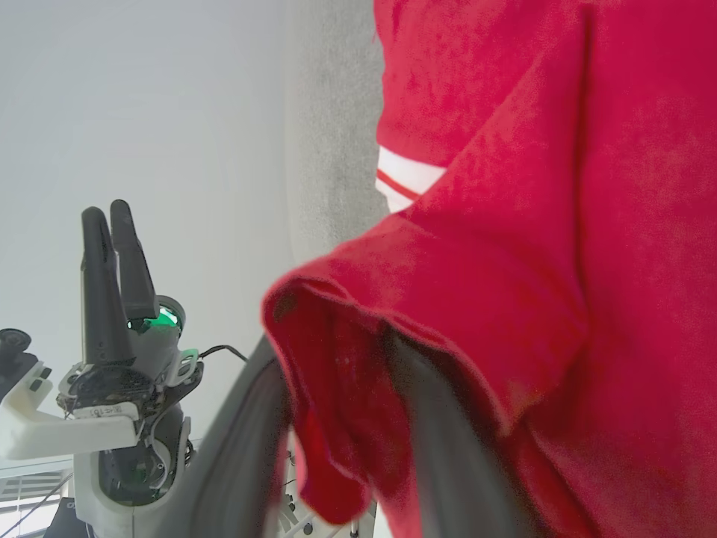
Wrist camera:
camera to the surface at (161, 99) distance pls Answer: 55 cm.
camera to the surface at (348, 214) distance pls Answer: 25 cm.
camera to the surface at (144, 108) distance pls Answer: 55 cm.
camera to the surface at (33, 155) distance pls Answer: 52 cm.
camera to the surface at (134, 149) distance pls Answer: 56 cm.
